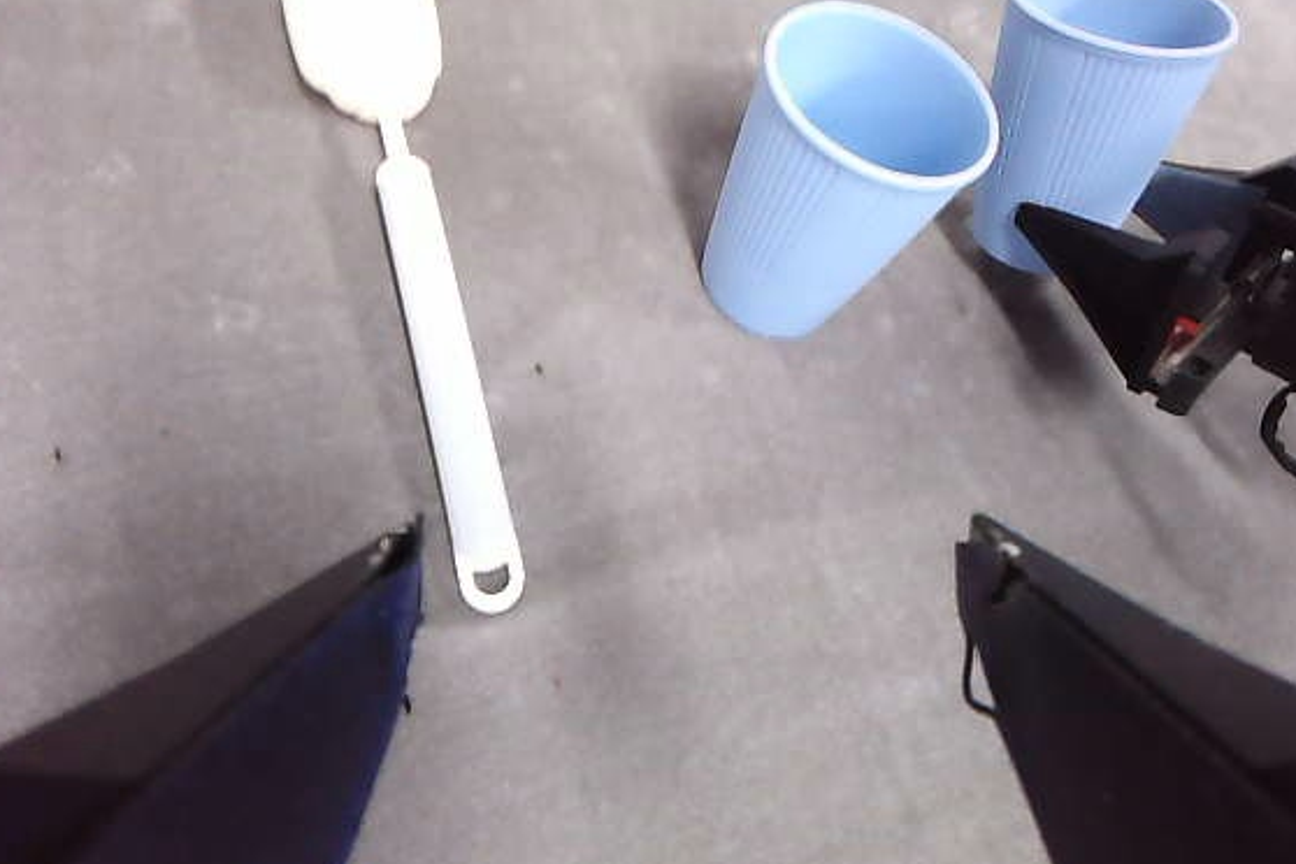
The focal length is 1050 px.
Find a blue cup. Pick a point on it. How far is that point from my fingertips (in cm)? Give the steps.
Where the fingertips would meet: pixel (693, 555), depth ≈ 13.3 cm
Blue cup: pixel (869, 121), depth ≈ 39.3 cm
Forward = object depth - fingertip depth = 39.3 - 13.3 = 26.0 cm
Right of the fingertips ≈ 6.6 cm
Down from the fingertips ≈ -10.9 cm
Distance = √(forward² + right² + down²) = √(26.0² + 6.6² + (-10.9)²) = 29.0 cm
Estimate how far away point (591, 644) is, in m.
0.32
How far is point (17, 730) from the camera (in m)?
0.26
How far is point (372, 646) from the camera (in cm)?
11.3
